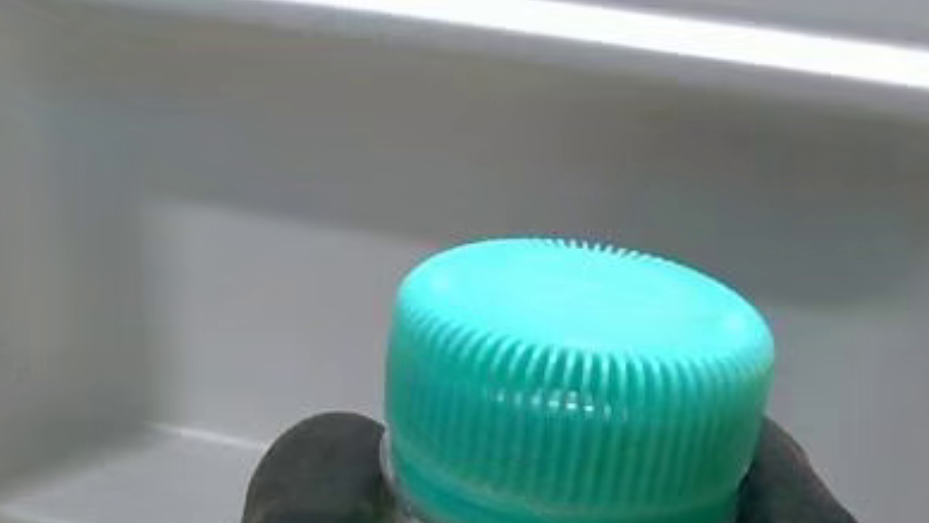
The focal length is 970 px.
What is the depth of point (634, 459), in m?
0.07
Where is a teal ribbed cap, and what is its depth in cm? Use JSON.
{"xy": [571, 400], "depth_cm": 6.7}
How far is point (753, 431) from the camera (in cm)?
7.6
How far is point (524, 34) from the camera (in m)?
0.23
